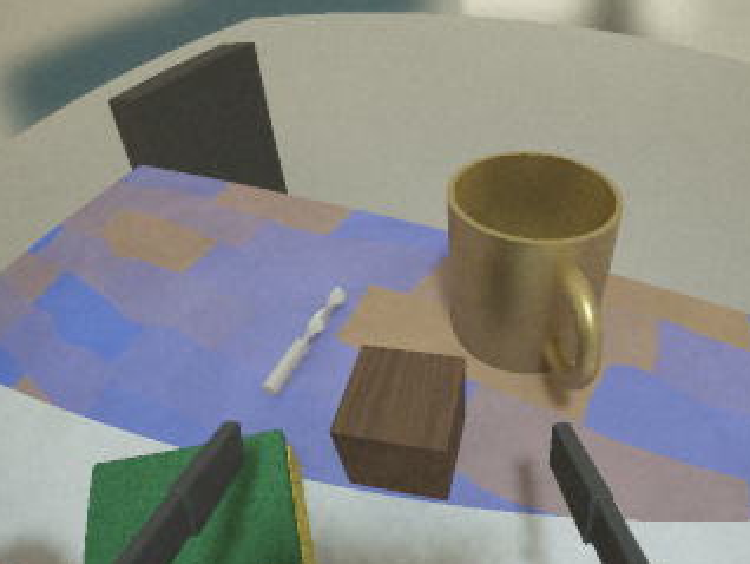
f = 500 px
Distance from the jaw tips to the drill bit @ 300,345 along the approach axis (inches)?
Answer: 4.0 in
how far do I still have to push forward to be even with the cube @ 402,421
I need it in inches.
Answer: 0.9 in
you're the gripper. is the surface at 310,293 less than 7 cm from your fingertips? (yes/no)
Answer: no
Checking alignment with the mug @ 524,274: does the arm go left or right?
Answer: right
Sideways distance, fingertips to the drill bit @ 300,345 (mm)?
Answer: left: 54 mm
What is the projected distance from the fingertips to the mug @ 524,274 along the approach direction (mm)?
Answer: 56 mm
